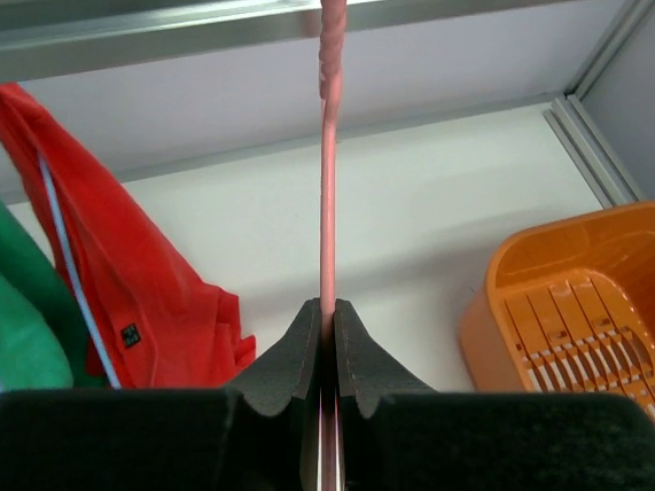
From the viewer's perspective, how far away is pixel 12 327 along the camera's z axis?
11.68 inches

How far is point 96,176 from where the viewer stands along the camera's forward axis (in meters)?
0.344

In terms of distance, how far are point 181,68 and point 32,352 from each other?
1.266 feet

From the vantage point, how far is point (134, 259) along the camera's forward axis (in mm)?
391

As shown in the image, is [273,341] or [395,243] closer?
[273,341]

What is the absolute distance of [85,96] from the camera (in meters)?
0.550

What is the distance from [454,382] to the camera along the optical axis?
549mm

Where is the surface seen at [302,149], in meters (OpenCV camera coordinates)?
(-0.039, -0.148, 0.702)

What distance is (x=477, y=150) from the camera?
716 mm

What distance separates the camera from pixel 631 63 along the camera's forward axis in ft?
2.269

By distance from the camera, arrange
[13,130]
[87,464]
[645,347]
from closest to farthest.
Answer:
[87,464] < [13,130] < [645,347]

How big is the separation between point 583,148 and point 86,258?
2.333 feet

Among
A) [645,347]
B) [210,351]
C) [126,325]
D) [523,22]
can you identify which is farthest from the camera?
[523,22]

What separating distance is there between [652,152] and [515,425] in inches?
32.65

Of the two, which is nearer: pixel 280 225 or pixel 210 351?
pixel 210 351

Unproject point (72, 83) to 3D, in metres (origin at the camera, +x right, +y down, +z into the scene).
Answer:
(-0.298, -0.190, 0.531)

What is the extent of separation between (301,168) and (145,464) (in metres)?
0.669

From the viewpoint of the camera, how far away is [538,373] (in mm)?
538

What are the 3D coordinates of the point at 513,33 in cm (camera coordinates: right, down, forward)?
(27.1, -30.8, 65.4)

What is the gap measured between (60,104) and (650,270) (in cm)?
75.0

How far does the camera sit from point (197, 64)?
559mm

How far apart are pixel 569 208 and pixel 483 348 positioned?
1.080 ft

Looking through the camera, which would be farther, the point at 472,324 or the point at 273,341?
the point at 273,341
